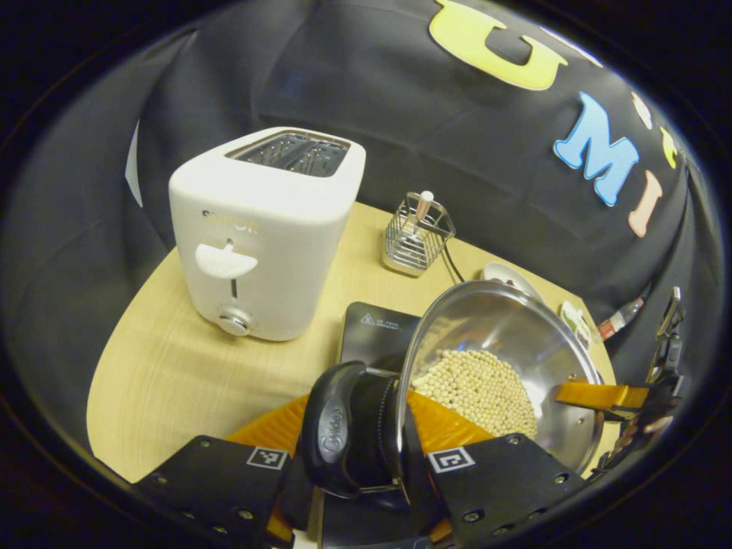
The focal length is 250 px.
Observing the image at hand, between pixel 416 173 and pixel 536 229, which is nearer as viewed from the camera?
pixel 416 173

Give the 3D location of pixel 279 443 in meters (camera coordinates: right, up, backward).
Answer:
(-0.035, -0.077, -0.071)

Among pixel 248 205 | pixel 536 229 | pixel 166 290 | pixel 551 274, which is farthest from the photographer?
pixel 551 274

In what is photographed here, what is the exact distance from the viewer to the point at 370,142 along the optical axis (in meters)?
0.432

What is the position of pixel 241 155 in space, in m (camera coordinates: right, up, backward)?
(-0.096, 0.107, -0.151)

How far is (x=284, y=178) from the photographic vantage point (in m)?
0.129

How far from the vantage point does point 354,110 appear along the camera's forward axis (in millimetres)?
374

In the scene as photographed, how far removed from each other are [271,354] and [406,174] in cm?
47.0

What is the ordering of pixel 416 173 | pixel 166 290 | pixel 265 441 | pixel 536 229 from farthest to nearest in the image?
1. pixel 536 229
2. pixel 416 173
3. pixel 166 290
4. pixel 265 441

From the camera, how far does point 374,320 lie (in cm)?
23.7

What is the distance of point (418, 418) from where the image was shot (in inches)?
3.87

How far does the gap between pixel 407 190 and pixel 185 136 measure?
1.818 feet

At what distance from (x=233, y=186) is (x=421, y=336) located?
0.149 meters

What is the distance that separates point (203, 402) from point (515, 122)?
73.1 centimetres

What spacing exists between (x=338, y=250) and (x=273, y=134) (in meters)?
0.223

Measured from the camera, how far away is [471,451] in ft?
0.196

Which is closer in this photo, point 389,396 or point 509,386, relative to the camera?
point 389,396

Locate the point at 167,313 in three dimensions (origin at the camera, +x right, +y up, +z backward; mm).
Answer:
(-218, -47, -198)

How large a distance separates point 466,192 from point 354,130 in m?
0.300

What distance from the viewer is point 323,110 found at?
1.218 feet

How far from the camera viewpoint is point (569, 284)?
2.432ft

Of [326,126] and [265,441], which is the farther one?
[326,126]

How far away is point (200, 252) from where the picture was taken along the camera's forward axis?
0.124 m
